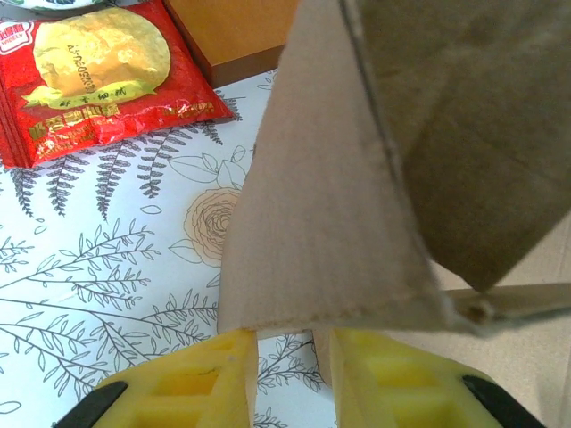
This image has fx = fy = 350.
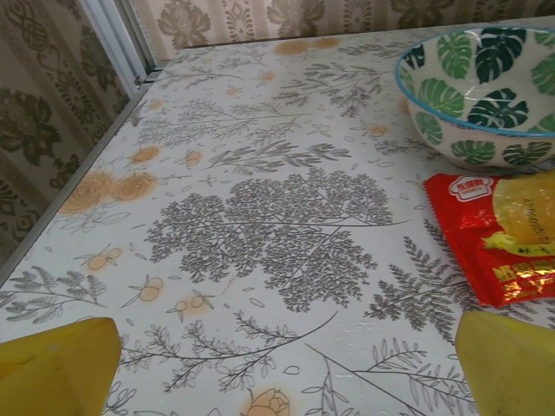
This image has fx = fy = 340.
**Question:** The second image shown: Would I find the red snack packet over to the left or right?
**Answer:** right

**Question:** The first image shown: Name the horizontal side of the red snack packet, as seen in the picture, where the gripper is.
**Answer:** right

